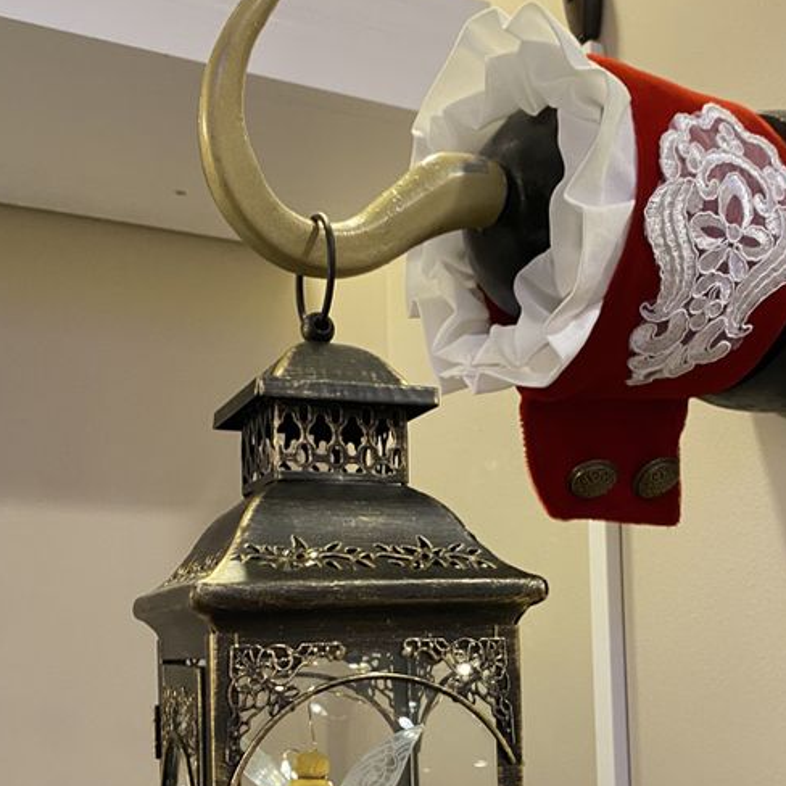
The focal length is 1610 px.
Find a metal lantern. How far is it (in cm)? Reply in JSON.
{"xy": [400, 761], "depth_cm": 51.4}
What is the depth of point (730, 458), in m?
0.625
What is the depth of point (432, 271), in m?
0.503
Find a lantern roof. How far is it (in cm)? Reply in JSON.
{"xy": [332, 509], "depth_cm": 50.8}
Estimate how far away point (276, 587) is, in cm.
47.8
